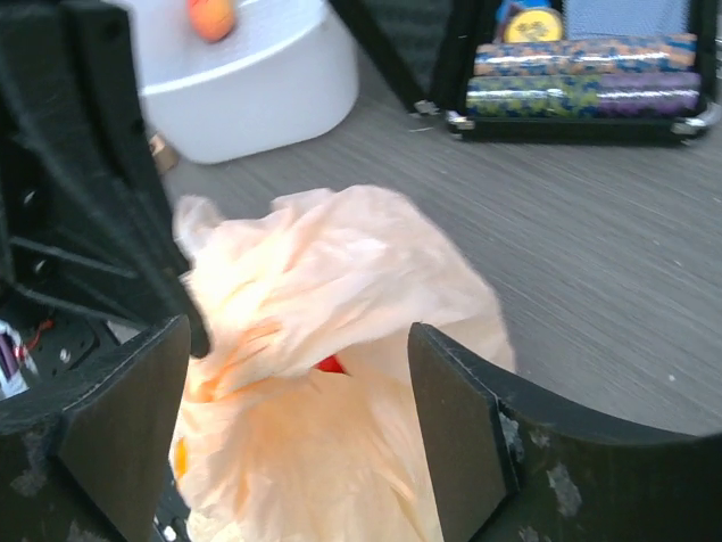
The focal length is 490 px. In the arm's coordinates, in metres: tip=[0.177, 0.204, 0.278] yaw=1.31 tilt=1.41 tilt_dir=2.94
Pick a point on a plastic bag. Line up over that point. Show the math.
Plastic bag: pixel (316, 279)
Spot straight below the gripper: (308, 346)
Offset right in the image ≈ 0.003 m
Offset up in the image ≈ 0.026 m
Image right, in the arm's axes = (cos(yaw), sin(yaw)) = (cos(1.31), sin(1.31)) = (0.258, 0.966)
Image up, in the arm's axes = (-sin(yaw), cos(yaw)) = (-0.966, 0.258)
Move = offset right × image right + offset up × image up = 0.003 × (0.258, 0.966) + 0.026 × (-0.966, 0.258) = (-0.024, 0.010) m
New position = tip + move = (0.177, 0.204) + (-0.024, 0.010) = (0.153, 0.214) m
Length of the move = √((-0.024)² + 0.010²) = 0.026 m
Lined up before moving (within 0.02 m)? 0.026 ≥ 0.02, so no
